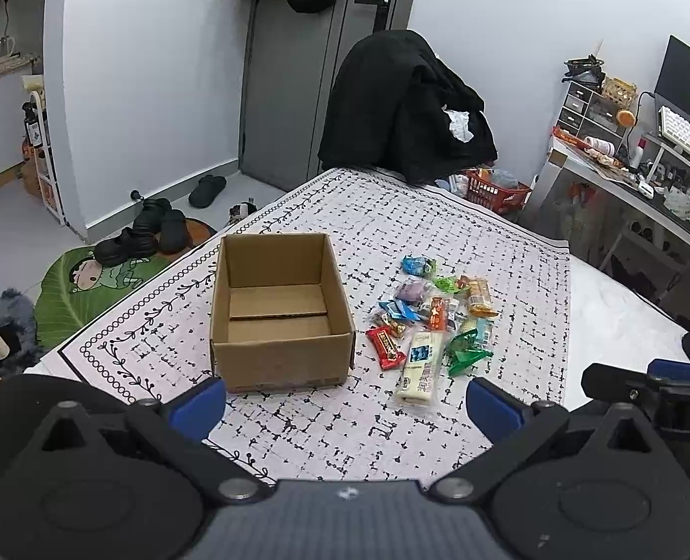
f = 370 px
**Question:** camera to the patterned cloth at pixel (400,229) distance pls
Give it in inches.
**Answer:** 29.1

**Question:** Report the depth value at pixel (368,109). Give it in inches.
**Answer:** 32.7

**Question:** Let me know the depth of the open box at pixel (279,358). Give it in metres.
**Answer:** 0.380

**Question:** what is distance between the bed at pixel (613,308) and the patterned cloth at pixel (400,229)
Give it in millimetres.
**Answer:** 516

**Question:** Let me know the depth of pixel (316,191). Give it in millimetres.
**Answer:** 813

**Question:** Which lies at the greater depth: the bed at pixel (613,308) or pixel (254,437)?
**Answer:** bed at pixel (613,308)

